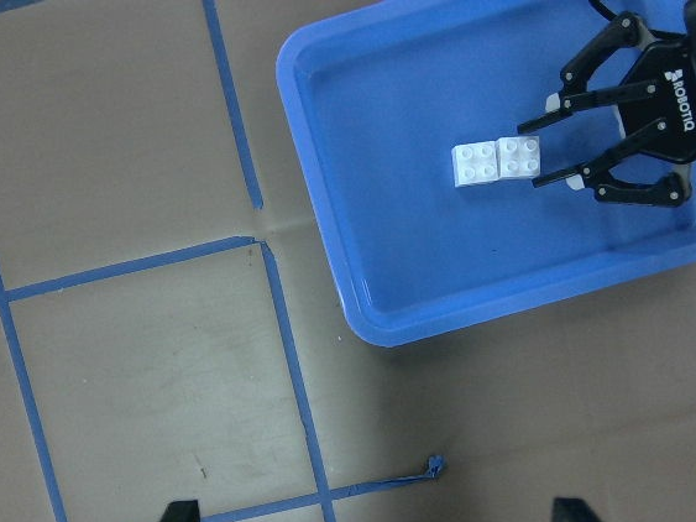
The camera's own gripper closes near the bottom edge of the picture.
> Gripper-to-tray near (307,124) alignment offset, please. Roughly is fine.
Roughly 4 centimetres to the left and 16 centimetres up.
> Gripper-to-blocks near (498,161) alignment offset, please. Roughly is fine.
Roughly 12 centimetres to the right and 13 centimetres up.
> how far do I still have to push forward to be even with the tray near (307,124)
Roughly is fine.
Roughly 32 centimetres ahead of the tips.
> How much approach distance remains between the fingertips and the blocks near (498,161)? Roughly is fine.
I'd say 33 centimetres.
